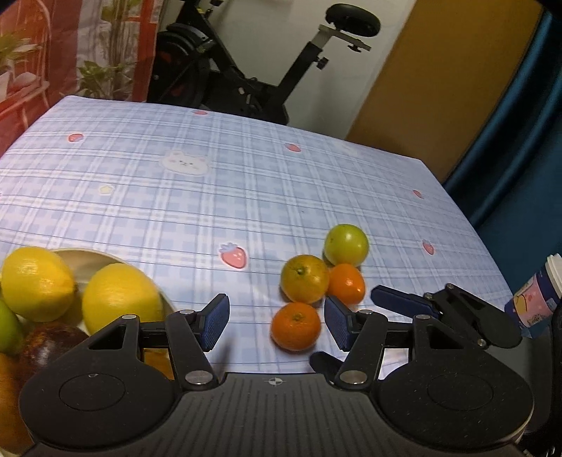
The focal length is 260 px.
Camera-wise, the spot at pixel (246,351) or the spot at pixel (265,51), which is closer? Reply in plain English.
The spot at pixel (246,351) is the nearer one.
How far does the spot at pixel (258,83) lie from the point of view of this shot? Reply in plain English.
Estimated at 88.7 cm.
Range to the spot at pixel (347,189)? Reply in plain English.
I'd say 37.9 cm.
Check which of the spot at pixel (249,196) and the spot at pixel (195,346) is farther from the camera. Reply in plain English.
The spot at pixel (249,196) sits farther back.
Distance from the spot at pixel (246,351) to the spot at pixel (347,189)? Reply in plain English.
Approximately 28.1 cm.
